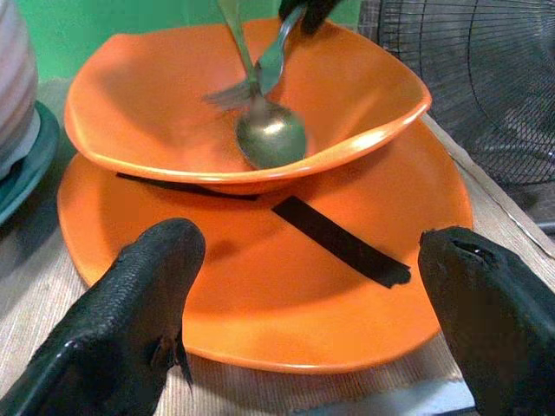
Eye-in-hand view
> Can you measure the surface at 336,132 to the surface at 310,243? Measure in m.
0.08m
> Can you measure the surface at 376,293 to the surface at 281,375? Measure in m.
0.05m
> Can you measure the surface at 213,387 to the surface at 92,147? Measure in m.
0.10m
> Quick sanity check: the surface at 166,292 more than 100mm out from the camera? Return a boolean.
false
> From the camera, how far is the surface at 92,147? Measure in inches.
5in
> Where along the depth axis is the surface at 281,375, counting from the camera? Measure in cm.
13cm
